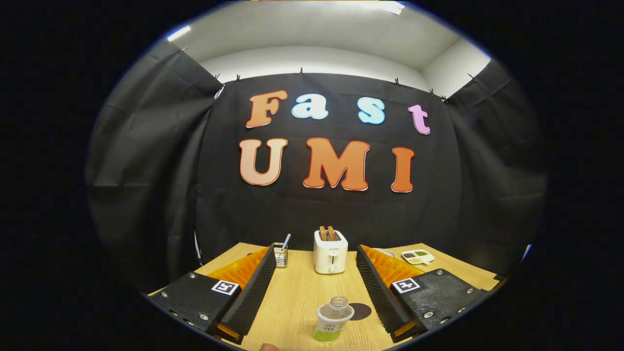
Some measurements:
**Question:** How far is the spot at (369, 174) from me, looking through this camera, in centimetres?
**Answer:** Approximately 83.1 cm

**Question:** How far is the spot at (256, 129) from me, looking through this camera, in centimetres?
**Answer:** Approximately 84.2 cm

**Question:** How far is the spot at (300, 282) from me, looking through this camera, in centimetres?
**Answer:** Approximately 43.5 cm

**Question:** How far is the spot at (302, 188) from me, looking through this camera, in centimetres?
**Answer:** Approximately 81.4 cm

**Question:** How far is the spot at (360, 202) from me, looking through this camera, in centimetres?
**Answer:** Approximately 81.8 cm

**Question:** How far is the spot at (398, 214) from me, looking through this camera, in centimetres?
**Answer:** Approximately 82.5 cm

